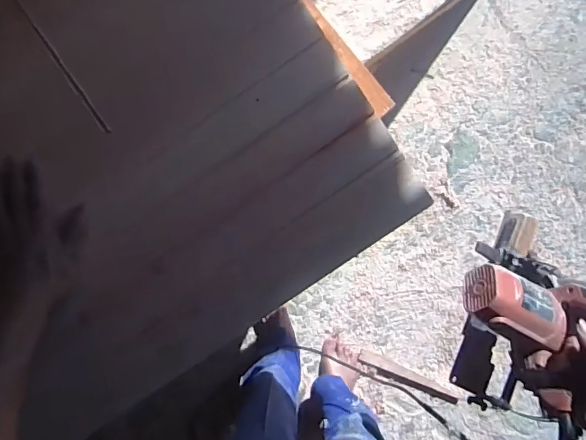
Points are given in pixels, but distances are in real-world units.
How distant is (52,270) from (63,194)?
0.092 metres

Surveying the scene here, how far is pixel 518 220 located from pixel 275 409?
526mm

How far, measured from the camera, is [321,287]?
1.302m

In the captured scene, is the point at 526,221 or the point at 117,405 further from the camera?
the point at 526,221

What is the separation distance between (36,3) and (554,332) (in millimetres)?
773

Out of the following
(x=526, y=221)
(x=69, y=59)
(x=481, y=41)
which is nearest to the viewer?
(x=69, y=59)

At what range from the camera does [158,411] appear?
1.334 m

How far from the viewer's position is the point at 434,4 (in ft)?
1.929

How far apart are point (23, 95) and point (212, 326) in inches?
13.79

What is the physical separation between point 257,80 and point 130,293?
0.301 m

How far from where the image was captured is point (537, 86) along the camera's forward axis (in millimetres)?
1268

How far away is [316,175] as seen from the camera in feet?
1.919

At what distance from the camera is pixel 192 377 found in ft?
4.330

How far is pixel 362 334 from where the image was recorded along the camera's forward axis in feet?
4.261

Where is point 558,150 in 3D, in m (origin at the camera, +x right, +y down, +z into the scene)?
(0.723, -0.189, 1.275)

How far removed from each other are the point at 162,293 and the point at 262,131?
0.765 ft

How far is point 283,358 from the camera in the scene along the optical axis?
100.7 centimetres

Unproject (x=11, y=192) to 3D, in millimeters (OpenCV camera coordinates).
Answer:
(-328, -31, 547)

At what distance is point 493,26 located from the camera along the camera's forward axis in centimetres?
126.2

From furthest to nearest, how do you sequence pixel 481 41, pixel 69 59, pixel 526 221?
1. pixel 481 41
2. pixel 526 221
3. pixel 69 59

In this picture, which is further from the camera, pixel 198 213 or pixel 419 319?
pixel 419 319

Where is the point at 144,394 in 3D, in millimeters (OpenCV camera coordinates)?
(-181, 213, 574)

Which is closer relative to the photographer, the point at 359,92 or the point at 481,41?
the point at 359,92
